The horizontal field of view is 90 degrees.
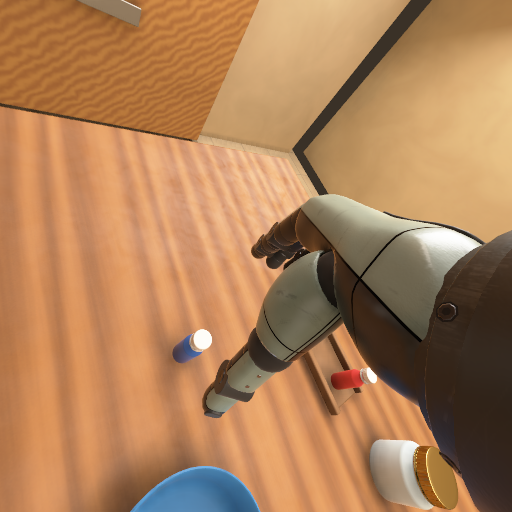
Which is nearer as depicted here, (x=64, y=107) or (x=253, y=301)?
(x=253, y=301)

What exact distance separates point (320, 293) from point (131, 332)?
0.965 feet

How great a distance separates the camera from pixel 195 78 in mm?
1417

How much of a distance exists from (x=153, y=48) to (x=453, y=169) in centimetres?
200.8

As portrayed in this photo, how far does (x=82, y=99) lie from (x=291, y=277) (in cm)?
169.3

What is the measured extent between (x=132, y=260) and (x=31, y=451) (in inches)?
8.37

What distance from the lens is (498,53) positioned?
155.0 cm

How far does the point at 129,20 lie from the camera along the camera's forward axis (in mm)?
1078

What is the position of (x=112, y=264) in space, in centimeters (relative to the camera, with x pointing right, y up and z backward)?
(-19.1, -1.1, -33.6)

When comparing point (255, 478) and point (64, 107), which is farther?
point (64, 107)

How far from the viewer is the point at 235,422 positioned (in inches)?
12.65

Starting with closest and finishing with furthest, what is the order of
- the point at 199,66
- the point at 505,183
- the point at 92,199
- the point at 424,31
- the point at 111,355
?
the point at 111,355 → the point at 92,199 → the point at 199,66 → the point at 505,183 → the point at 424,31

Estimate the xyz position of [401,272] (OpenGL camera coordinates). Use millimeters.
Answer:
(35, -4, -61)

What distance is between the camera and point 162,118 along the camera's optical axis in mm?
1550

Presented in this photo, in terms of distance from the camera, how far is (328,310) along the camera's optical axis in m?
0.087

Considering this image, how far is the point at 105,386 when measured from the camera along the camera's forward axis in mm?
271

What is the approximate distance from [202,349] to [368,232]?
0.788 feet

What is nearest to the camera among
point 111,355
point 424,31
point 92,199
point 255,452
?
point 111,355

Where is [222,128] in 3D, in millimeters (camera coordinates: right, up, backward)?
(-256, 973, -1926)

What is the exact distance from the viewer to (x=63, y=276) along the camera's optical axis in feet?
0.983

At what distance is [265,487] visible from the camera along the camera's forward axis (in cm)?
30.4

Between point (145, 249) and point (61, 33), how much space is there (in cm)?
129.6
